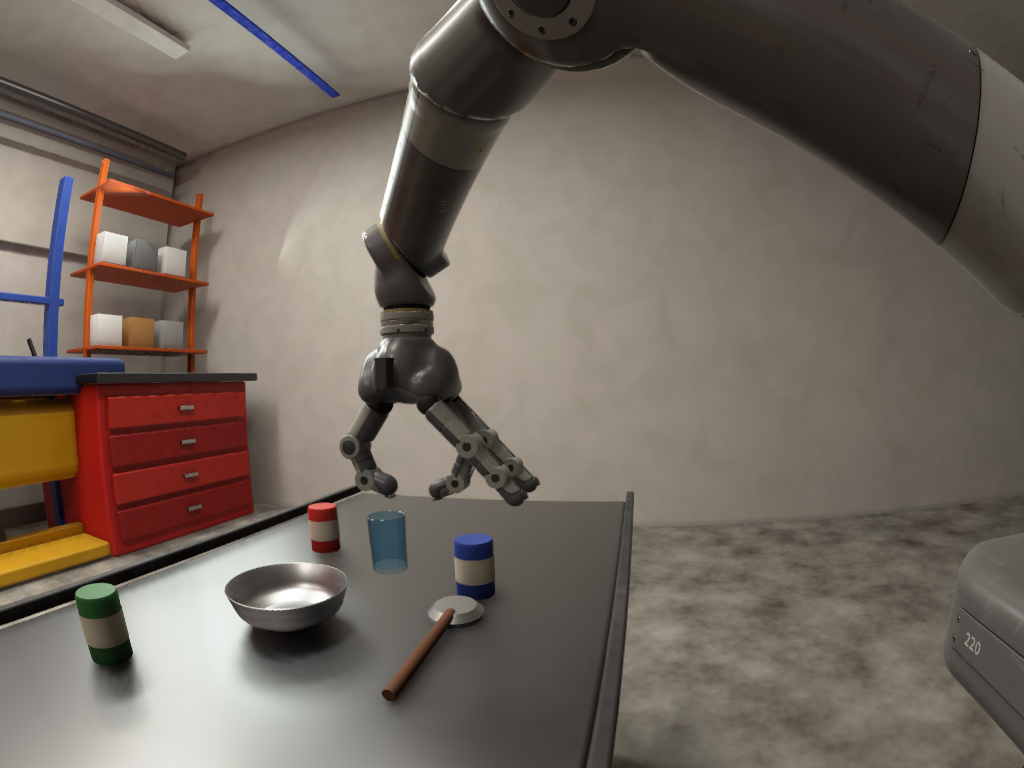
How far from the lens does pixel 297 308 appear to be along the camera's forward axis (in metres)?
4.569

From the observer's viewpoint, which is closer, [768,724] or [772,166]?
[768,724]

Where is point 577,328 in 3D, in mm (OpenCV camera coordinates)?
(508, -431, 3941)

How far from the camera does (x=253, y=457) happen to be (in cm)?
473.5

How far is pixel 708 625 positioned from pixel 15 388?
4308 millimetres

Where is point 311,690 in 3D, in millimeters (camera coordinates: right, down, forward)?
(-217, 332, 458)

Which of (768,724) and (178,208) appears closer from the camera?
(768,724)

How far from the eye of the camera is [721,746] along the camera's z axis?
1247 mm

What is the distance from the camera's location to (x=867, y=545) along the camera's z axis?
2753mm

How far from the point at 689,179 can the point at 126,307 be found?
5.815 m

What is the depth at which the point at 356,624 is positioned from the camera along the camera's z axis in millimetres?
631

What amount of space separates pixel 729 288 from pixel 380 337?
2919mm

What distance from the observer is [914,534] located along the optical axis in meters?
2.751

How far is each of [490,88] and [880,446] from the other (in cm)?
433.1

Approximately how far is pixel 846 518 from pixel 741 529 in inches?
37.00

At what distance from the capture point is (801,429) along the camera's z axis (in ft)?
11.564

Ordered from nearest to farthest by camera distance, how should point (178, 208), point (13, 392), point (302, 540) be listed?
1. point (302, 540)
2. point (13, 392)
3. point (178, 208)

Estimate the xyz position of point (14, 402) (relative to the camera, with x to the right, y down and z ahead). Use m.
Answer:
(-3.438, 0.128, 2.351)

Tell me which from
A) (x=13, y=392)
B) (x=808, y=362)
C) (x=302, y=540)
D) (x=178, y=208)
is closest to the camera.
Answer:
(x=302, y=540)

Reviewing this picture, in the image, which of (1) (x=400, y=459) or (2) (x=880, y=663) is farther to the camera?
(1) (x=400, y=459)

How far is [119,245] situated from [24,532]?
268.7 cm

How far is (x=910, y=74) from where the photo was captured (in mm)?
125

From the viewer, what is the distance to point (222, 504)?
12.673 ft
